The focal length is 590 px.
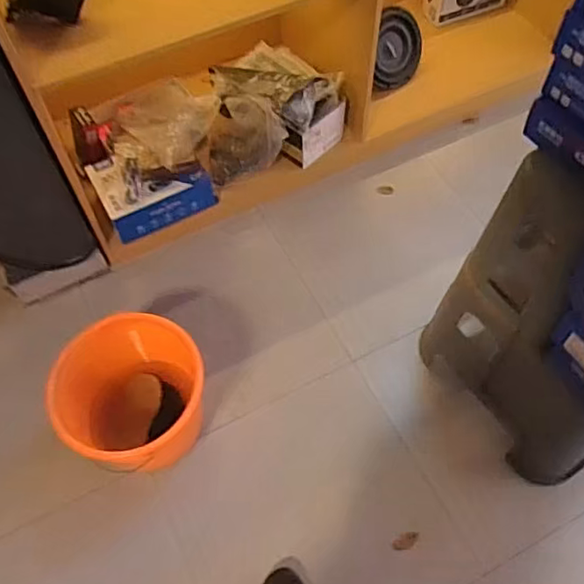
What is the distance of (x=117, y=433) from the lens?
1.36m

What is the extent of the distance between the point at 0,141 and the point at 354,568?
4.105ft

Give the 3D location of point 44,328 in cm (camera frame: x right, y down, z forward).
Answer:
(-65.6, 9.6, 157.4)

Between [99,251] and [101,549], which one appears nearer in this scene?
[101,549]

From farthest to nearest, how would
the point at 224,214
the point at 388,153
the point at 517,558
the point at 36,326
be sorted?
the point at 388,153, the point at 224,214, the point at 36,326, the point at 517,558

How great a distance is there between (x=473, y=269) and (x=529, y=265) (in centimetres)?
16.8

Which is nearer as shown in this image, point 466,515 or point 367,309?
point 466,515

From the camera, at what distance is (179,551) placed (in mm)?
1434

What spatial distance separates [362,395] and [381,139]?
924 mm

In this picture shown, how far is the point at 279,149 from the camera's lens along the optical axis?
169.4 cm

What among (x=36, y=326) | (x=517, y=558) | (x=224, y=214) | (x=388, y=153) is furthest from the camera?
(x=388, y=153)

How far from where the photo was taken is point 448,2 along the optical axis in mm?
2106

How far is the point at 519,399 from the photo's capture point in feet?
4.33

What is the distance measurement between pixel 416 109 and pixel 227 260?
0.83 meters

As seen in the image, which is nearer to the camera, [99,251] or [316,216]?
[99,251]

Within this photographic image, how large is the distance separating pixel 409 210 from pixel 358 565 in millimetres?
1074

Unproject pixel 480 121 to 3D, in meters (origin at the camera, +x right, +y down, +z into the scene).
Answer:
(0.650, -0.587, 2.048)

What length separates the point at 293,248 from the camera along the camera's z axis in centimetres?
190.3

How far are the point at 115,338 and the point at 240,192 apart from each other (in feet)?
2.17

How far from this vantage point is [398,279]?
1985 millimetres

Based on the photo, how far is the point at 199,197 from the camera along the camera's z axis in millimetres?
1679

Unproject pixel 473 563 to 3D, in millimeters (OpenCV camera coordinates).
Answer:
(409, 614, 1345)

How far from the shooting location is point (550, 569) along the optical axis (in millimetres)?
1333
